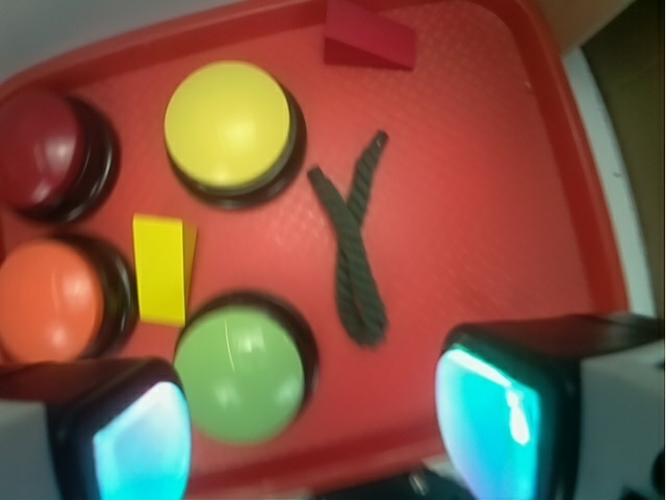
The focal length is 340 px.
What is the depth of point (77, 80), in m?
0.223
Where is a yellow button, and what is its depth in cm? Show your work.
Pixel: (229, 126)
Edges: (188, 175), (266, 72)
Size in the image = √((266 − 188)² + (175 − 72)²) = 129 px
True size ≈ 7.4 cm
Distance = focal length × true size / size in the image = 340 × 7.4 / 129 = 19.5 cm
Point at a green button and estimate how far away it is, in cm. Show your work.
Pixel: (241, 369)
Edges: (219, 309), (265, 439)
Size in the image = √((265 − 219)² + (439 − 309)²) = 138 px
True size ≈ 7.6 cm
Distance = focal length × true size / size in the image = 340 × 7.6 / 138 = 18.7 cm
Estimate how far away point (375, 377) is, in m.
0.215
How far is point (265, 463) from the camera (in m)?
0.213
